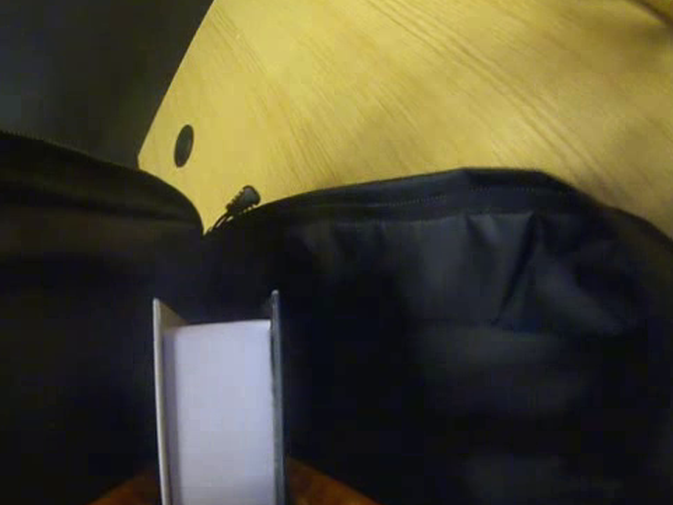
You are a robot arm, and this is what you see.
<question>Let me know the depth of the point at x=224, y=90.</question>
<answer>Its depth is about 43.3 cm.</answer>
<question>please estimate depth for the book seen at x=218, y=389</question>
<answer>Somewhere near 11.9 cm.</answer>
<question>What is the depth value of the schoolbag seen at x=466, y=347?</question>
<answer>It's about 17.6 cm away.</answer>
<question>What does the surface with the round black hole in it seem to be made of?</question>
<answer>It seems to be made of wood or a wood-grain laminate.</answer>
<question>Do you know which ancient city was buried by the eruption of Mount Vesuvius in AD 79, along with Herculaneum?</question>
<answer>Pompeii</answer>
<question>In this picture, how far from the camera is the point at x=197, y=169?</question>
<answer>Around 46.9 cm.</answer>
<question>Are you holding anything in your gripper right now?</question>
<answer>Yes, I seem to be holding what looks like a thick hardcover book with pale pages.</answer>
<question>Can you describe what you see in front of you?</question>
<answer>A thick, pale block between two stiff covers, apparently a book, is in front of an open black fabric bag with a zip, with a light wood-grain table behind it.</answer>
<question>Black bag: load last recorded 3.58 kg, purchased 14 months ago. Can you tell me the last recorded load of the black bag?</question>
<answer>3.58 kg</answer>
